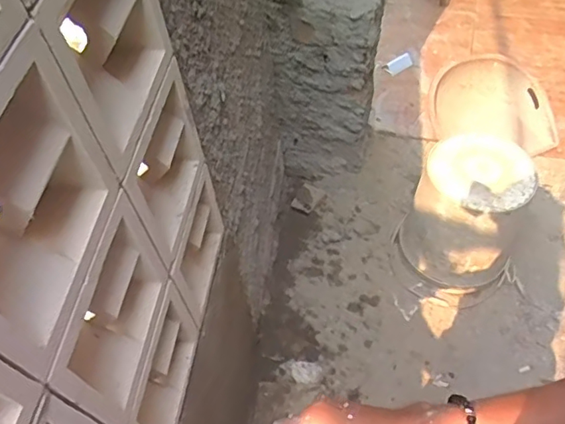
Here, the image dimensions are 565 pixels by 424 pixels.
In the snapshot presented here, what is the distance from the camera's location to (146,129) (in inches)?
22.91

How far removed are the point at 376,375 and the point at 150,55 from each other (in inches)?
41.44

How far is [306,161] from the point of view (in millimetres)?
1657

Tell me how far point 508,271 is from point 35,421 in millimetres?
1310

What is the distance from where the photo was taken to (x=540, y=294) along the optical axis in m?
1.435

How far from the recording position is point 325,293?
1502 millimetres

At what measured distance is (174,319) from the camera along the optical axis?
0.754 meters

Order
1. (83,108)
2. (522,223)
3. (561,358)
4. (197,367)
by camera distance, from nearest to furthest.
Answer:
1. (83,108)
2. (197,367)
3. (561,358)
4. (522,223)

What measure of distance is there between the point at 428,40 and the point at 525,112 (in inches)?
20.54

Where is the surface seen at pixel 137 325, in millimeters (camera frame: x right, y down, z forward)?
(-173, 136, 637)

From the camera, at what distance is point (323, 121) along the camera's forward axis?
1485 mm

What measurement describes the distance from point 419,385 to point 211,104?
3.016 feet

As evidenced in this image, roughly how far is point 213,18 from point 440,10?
5.457 feet

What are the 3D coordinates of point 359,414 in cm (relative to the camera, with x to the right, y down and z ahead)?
(6.5, 17.0, 44.6)

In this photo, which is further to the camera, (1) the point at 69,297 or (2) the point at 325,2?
(2) the point at 325,2

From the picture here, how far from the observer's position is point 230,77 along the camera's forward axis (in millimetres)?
948

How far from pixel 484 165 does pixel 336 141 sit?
1.465 feet

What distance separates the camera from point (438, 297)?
56.97 inches

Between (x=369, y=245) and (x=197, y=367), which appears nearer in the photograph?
(x=197, y=367)

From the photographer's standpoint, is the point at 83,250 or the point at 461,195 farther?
the point at 461,195

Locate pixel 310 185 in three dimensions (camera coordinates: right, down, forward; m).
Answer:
(0.090, -0.083, 1.693)

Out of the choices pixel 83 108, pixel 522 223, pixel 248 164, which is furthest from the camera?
pixel 522 223

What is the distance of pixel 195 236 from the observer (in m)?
0.824
